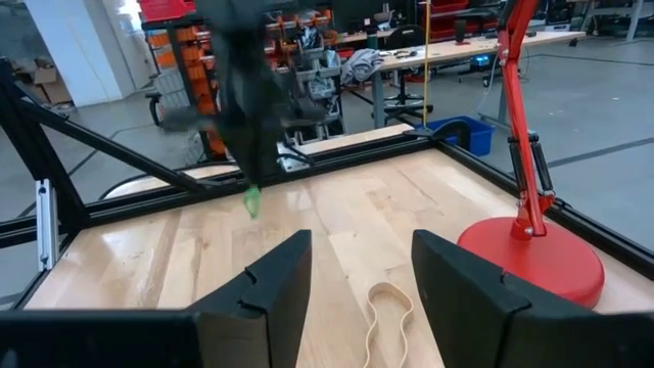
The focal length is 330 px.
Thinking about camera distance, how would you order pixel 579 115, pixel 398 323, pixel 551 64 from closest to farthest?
1. pixel 398 323
2. pixel 579 115
3. pixel 551 64

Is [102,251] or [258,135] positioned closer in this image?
[258,135]

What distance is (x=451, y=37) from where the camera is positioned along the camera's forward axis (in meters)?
3.070

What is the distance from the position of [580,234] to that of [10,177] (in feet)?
14.324

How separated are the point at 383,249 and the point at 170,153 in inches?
120.25

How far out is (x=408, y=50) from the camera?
8.322 feet

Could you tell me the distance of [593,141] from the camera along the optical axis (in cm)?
245.9

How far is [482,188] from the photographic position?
0.546m

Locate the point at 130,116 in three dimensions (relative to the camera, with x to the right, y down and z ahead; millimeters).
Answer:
(-2719, -955, 4487)

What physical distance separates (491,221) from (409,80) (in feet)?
12.395

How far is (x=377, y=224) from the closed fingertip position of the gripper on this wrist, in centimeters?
39.5

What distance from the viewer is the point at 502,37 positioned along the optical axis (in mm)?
404

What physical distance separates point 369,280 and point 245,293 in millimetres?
354

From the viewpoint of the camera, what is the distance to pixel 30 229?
22.83 inches

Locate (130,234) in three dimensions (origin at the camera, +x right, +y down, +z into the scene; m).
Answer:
(-0.338, 0.083, 0.559)

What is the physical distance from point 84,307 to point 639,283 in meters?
0.645

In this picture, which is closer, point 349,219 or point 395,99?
point 349,219

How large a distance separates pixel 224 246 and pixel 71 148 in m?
4.289

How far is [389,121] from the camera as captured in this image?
3256 mm

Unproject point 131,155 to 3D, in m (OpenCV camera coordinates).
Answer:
(-0.340, -0.051, 0.564)

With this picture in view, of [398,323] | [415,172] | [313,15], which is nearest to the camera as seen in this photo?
[398,323]

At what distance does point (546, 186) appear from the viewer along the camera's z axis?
1.133ft

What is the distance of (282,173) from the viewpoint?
66.0cm

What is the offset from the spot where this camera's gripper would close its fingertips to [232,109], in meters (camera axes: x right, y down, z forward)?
(-0.112, -0.098, 0.238)

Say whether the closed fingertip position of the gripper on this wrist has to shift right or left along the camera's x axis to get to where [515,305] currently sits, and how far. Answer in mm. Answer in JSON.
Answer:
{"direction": "right", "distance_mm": 23}

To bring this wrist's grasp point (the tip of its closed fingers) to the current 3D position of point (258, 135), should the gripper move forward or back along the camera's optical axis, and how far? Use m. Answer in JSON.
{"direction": "forward", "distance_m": 0.251}

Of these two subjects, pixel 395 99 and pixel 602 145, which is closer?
pixel 602 145
